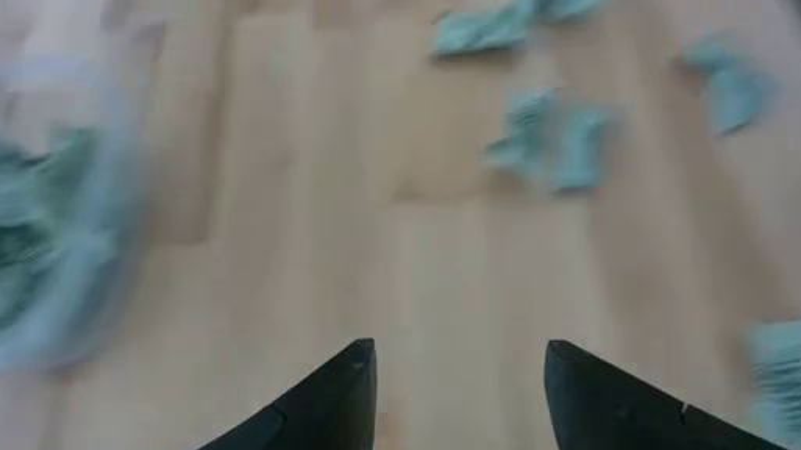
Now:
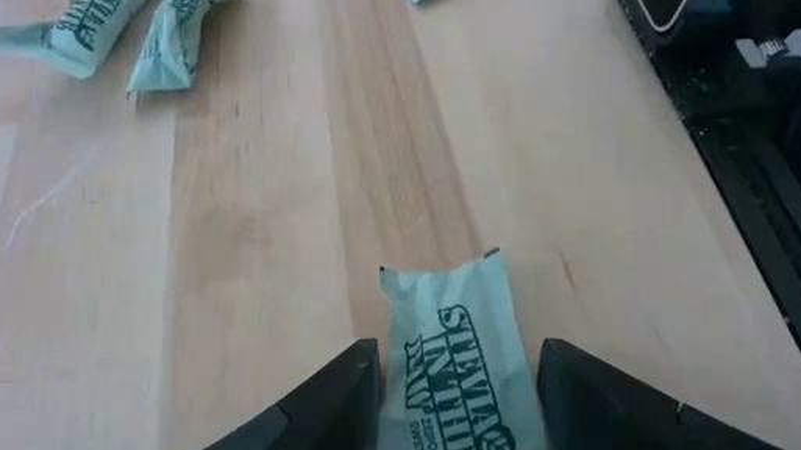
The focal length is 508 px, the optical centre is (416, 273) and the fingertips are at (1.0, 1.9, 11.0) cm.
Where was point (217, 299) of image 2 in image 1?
[629, 327]
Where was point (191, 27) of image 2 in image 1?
[591, 147]
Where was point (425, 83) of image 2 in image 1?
[735, 193]
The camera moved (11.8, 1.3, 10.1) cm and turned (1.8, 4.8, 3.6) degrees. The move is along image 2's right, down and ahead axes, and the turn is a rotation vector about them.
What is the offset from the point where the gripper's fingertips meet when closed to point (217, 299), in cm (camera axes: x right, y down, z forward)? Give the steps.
In image 1: (629, 327)
Lens distortion: small
With the camera's turn undone = (629, 327) rotated by (-1.8, -4.8, -3.6) degrees = (585, 329)
Parallax in x = 585 - 217 = 368 px
Pixels from centre = 585 - 416 = 169 px
Depth = (focal length × move right - pixels from centre × move ahead) / parallax = (508 × 11.8 - 169 × 10.1) / 368 = (5994.4 - 1706.9) / 368 = 4287.5 / 368 = 11.7 cm
Right of the camera = (x - centre x) × depth / focal length = (217 - 416) × 11.7 / 508 = -4.6 cm
Down from the camera = (y - centre y) × depth / focal length = (299 - 273) × 11.7 / 508 = 0.6 cm
From the fingertips = (right, down, depth) - fingertips = (-4.6, 0.6, 11.7) - (1.0, 1.9, 11.0) = (-5.6, -1.3, 0.7) cm
Between the fingers? no
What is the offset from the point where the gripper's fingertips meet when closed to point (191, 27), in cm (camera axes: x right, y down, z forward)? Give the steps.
In image 1: (591, 147)
Lens distortion: small
With the camera's turn undone = (591, 147) rotated by (-1.8, -4.8, -3.6) degrees = (536, 158)
Parallax in x = 536 - 191 = 345 px
Pixels from centre = 536 - 416 = 120 px
Depth = (focal length × move right - pixels from centre × move ahead) / parallax = (508 × 11.8 - 120 × 10.1) / 345 = (5994.4 - 1212) / 345 = 4782.4 / 345 = 13.9 cm
Right of the camera ≈ -6.3 cm
Down from the camera ≈ -6.8 cm
From the fingertips = (right, down, depth) - fingertips = (-6.3, -6.8, 13.9) - (1.0, 1.9, 11.0) = (-7.3, -8.7, 2.9) cm
Between the fingers? no
